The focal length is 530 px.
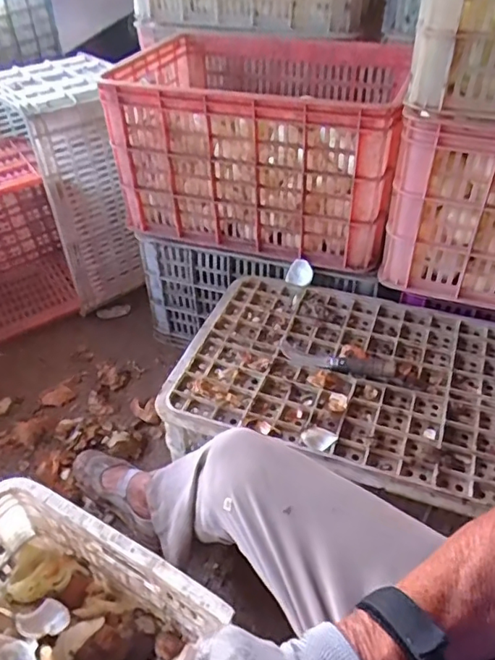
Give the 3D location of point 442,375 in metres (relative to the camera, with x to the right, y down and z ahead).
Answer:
(0.287, 0.068, 0.777)

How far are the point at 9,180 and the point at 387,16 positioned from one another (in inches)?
32.98

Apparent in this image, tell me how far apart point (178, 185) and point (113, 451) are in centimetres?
51.3

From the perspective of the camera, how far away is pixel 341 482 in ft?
1.724

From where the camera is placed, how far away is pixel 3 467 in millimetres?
1017

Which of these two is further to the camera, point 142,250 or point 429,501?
point 142,250

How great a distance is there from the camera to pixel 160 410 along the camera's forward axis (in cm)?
75.7

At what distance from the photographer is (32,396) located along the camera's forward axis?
114.1 centimetres

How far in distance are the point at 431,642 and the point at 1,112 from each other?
4.560 feet

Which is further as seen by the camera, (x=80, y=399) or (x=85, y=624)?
(x=80, y=399)

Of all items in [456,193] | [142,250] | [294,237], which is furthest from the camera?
[142,250]

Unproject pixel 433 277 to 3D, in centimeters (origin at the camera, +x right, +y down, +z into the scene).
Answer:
(31.7, -8.9, 89.8)

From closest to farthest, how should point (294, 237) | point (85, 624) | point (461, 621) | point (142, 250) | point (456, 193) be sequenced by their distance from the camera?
point (461, 621) < point (85, 624) < point (456, 193) < point (294, 237) < point (142, 250)

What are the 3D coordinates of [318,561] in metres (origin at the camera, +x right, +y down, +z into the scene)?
(0.062, 0.204, 0.464)

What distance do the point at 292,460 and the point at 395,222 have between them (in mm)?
461

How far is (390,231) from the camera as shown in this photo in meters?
0.852

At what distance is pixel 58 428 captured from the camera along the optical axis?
3.497ft

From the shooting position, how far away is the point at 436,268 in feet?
2.842

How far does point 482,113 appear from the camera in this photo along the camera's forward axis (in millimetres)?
704

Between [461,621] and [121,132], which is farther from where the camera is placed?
[121,132]

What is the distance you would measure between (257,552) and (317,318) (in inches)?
18.35

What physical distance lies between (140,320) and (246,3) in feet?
2.451

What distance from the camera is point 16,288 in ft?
4.758
